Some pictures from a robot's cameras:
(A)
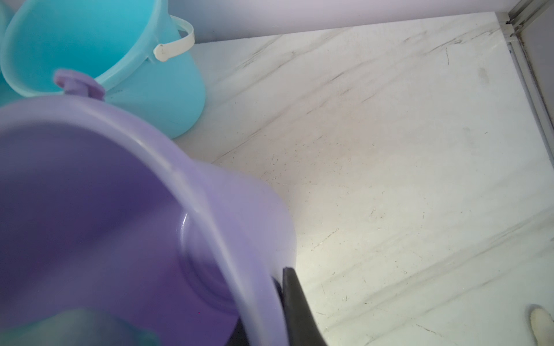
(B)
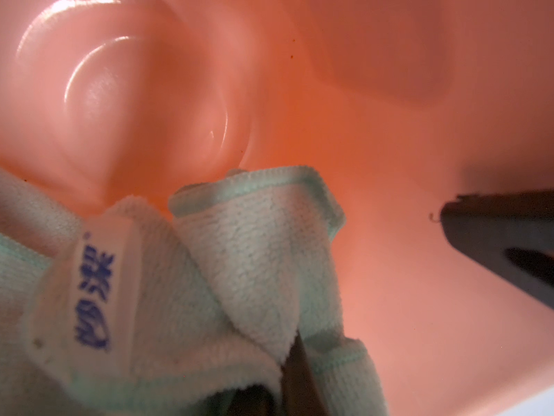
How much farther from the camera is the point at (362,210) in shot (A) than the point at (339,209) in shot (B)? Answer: 22.5 centimetres
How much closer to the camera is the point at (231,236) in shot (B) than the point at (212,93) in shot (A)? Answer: 33.8 centimetres
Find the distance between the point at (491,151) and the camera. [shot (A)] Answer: 31.4 centimetres
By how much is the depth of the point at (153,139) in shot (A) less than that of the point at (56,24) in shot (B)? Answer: 4.8 centimetres
